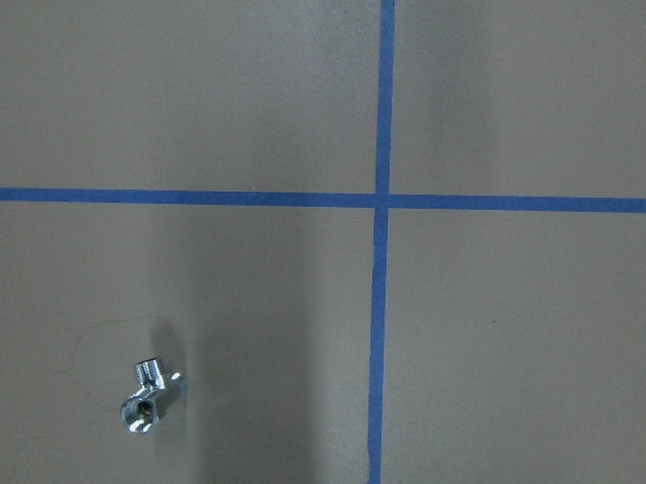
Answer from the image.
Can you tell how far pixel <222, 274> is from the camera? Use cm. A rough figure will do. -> 34 cm
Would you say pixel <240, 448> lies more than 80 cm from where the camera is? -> No
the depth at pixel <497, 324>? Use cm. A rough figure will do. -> 33 cm
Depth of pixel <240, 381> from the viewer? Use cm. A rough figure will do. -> 35 cm
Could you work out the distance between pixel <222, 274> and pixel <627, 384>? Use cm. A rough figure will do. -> 30 cm
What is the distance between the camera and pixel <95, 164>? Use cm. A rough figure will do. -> 35 cm
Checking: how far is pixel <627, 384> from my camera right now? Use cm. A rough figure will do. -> 33 cm
